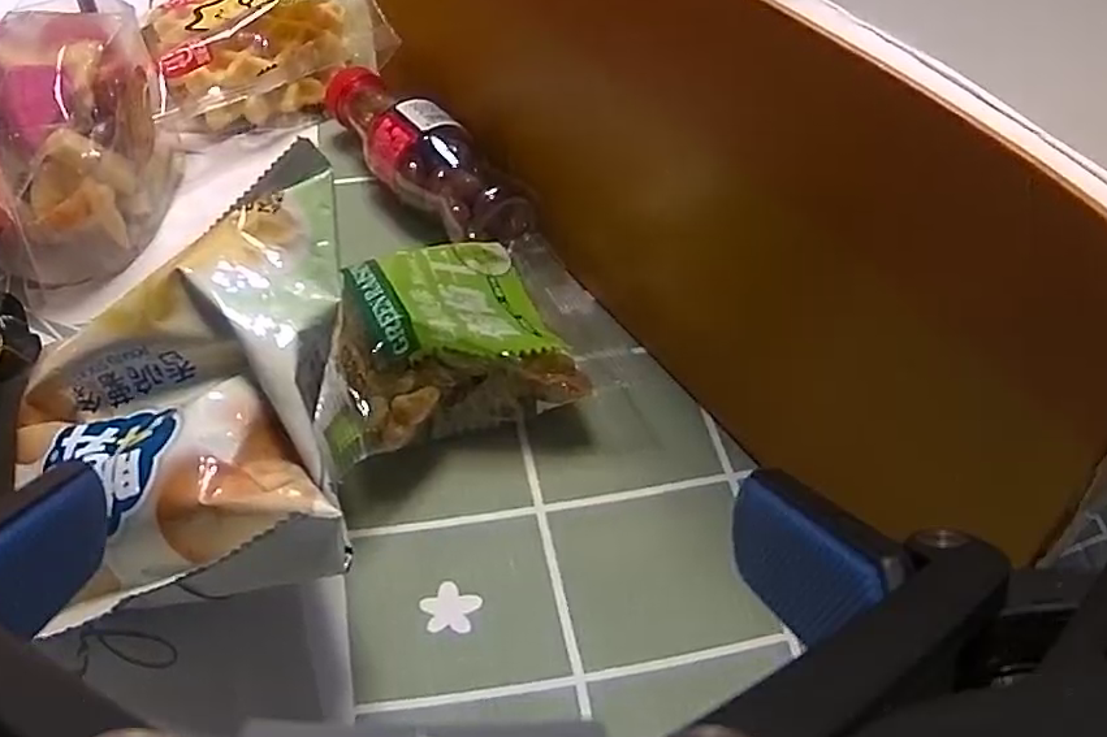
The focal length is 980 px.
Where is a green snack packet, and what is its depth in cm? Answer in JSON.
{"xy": [441, 337], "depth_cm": 23.2}
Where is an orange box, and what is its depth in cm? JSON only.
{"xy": [941, 143], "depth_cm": 14.9}
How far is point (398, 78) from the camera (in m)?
0.36
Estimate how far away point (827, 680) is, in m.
0.07
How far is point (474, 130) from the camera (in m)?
0.32
